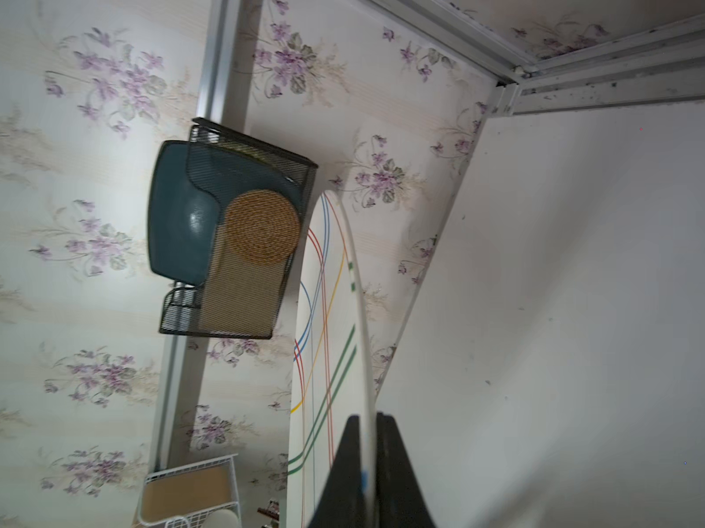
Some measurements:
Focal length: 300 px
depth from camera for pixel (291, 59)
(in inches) 17.0 inches
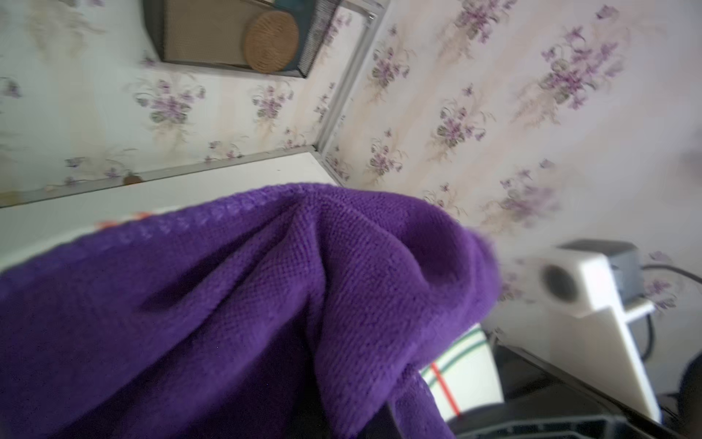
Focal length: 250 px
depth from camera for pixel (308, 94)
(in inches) 26.8 inches
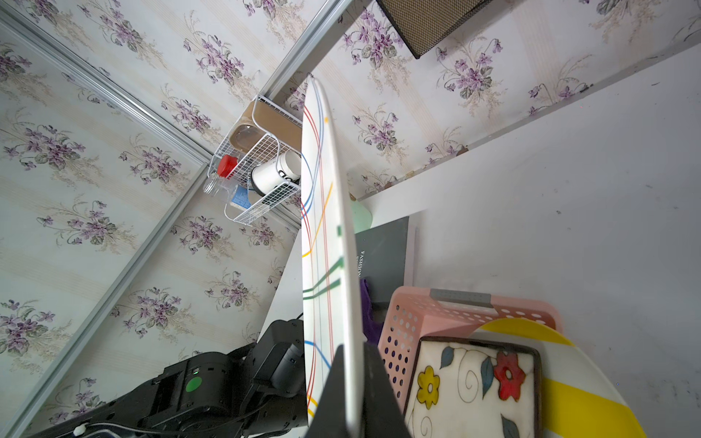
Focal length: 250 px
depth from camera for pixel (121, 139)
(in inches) 27.7 inches
